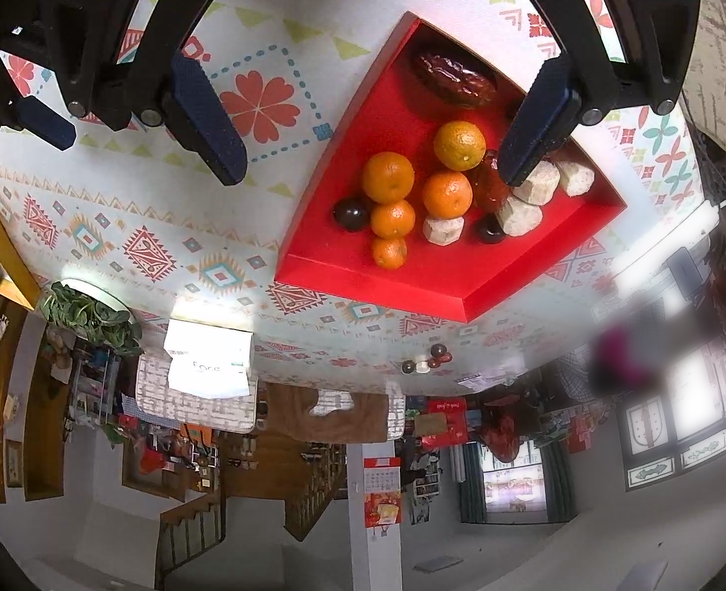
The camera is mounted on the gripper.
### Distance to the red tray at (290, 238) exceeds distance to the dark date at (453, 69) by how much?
111 mm.

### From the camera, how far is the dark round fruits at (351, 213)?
218 mm.

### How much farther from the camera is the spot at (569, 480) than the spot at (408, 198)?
3521 mm.

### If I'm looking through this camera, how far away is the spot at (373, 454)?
2429 mm.

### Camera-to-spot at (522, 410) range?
2988 mm.

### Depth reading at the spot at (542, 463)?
4263 mm.

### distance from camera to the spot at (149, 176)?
192 mm.

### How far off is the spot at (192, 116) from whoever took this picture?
63 mm.

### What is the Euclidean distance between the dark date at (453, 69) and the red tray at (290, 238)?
166 mm.

